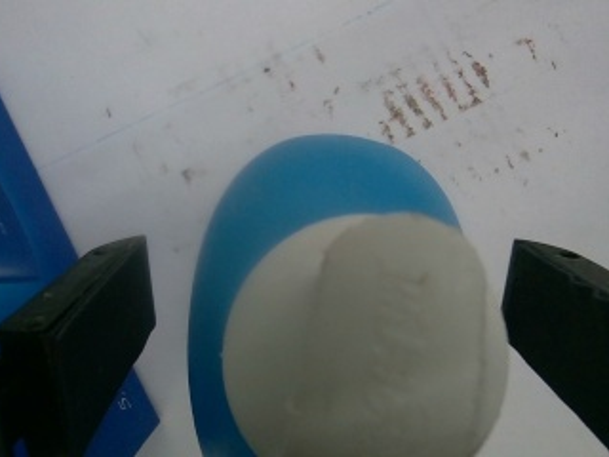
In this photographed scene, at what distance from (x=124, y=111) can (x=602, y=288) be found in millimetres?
236

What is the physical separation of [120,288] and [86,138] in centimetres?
18.4

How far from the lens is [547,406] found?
24.0 cm

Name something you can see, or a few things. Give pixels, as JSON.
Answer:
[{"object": "smooth blue bottle", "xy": [299, 218]}]

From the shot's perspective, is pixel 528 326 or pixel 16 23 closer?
pixel 528 326

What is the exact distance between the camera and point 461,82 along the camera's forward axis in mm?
246

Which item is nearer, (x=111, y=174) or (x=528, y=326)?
(x=528, y=326)

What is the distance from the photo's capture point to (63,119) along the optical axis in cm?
23.0

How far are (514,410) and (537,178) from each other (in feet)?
0.438

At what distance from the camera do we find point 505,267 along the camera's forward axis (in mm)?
243

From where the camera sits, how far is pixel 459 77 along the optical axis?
24.6cm

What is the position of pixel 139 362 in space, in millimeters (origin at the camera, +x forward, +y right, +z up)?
(225, -92, -75)

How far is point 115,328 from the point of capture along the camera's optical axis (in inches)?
3.09

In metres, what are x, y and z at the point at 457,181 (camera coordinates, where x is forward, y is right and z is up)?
(0.243, 0.088, 0.027)

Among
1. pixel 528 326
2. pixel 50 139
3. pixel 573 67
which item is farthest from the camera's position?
pixel 573 67

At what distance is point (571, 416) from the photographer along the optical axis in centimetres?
24.1

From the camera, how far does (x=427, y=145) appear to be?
24.3 centimetres

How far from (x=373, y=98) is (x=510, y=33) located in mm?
91
